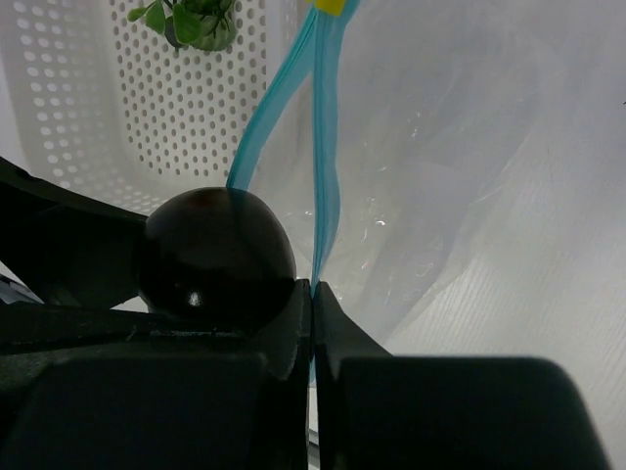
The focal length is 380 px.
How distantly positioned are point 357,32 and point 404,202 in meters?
0.129

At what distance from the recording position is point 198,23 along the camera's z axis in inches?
11.47

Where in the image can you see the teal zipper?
(323, 147)

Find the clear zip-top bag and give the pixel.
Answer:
[439,147]

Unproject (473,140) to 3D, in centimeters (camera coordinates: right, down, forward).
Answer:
(11.1, -7.0, 27.0)

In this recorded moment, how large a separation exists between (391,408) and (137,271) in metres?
0.131

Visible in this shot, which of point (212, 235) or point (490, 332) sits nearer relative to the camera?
point (212, 235)

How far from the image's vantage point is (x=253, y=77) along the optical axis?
0.310 meters

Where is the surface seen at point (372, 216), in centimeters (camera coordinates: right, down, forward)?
(4.5, -1.8, 31.0)

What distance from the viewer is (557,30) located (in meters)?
0.237

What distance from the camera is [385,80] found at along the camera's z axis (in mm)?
280

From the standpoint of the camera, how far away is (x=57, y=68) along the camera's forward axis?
1.062ft

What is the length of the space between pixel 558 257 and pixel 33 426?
308 millimetres

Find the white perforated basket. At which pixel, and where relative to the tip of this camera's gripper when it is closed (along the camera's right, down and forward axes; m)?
(98, 118), offset (-0.205, -0.133, 0.209)

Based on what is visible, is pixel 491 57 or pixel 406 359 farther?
pixel 491 57

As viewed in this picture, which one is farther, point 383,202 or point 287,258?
point 383,202

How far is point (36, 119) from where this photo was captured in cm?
31.5

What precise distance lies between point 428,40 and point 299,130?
11.4 centimetres

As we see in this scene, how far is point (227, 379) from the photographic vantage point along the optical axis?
0.109 ft

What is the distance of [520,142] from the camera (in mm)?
259
